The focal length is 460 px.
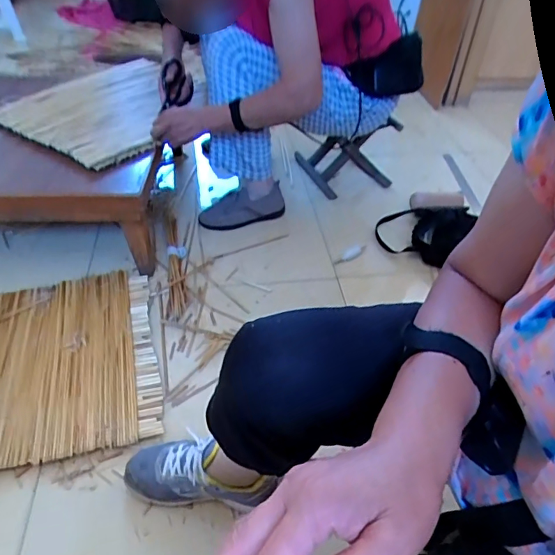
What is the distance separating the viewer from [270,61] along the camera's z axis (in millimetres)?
1019

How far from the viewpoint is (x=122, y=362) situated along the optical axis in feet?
2.820

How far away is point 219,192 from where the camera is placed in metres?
1.618

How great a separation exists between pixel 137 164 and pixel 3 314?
0.406 m

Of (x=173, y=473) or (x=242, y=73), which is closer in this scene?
(x=173, y=473)

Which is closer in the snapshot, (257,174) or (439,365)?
(439,365)

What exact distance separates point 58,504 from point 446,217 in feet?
3.362

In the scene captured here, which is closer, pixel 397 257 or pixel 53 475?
pixel 53 475

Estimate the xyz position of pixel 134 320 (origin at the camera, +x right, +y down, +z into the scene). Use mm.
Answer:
(-289, 87, 938)

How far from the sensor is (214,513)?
69.6cm

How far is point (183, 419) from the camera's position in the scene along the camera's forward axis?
80.1 cm

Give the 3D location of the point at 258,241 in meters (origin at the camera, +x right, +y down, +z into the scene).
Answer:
(-0.048, -0.090, 1.161)

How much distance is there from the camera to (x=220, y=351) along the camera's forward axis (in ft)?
2.995

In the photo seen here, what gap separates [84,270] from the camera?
117.7cm

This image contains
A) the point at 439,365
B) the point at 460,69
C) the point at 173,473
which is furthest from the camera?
the point at 460,69

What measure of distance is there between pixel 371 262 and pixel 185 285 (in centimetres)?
44.6

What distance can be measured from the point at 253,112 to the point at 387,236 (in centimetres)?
50.2

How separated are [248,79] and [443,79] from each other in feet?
3.426

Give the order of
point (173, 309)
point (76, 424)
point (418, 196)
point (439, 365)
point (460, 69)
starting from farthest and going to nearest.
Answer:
1. point (460, 69)
2. point (418, 196)
3. point (173, 309)
4. point (76, 424)
5. point (439, 365)

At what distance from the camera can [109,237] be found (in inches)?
42.95

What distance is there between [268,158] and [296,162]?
0.323 m

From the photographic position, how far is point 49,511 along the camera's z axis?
68.4cm

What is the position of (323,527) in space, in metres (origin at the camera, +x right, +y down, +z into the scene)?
(0.023, 0.126, 0.233)
